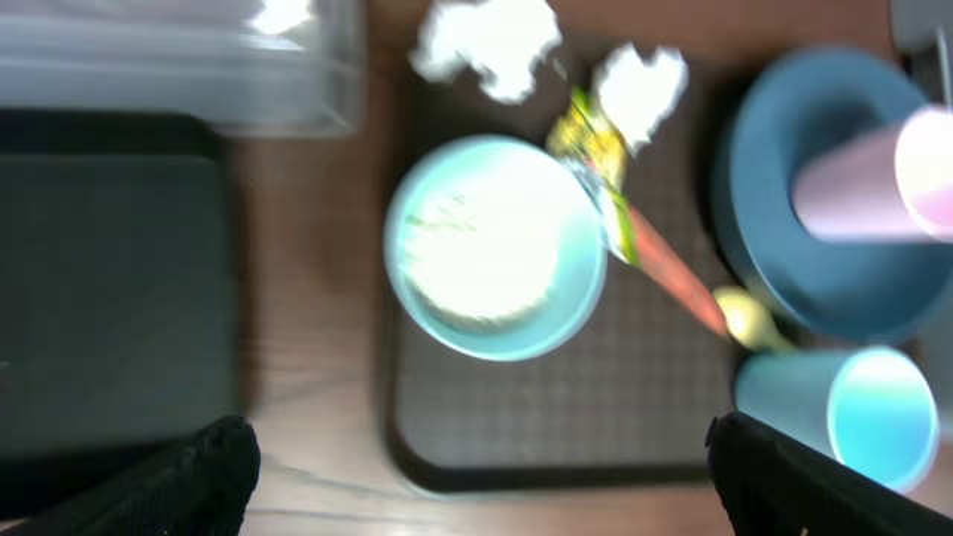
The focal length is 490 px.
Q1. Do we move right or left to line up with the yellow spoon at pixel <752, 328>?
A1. right

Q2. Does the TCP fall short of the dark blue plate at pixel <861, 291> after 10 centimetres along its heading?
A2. yes

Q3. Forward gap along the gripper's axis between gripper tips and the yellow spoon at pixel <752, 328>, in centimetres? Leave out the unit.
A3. 21.5

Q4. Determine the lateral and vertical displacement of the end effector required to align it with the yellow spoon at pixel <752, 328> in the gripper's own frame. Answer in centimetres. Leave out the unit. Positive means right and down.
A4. 19.2, 11.3

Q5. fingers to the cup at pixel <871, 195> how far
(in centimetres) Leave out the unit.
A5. 32.5

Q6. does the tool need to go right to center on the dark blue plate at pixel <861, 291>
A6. yes

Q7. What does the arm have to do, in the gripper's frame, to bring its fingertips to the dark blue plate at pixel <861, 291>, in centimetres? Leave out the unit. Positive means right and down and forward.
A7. 28.6, 10.0, 24.4

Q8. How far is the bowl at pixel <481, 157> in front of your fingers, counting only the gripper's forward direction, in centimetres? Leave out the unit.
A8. 20.3

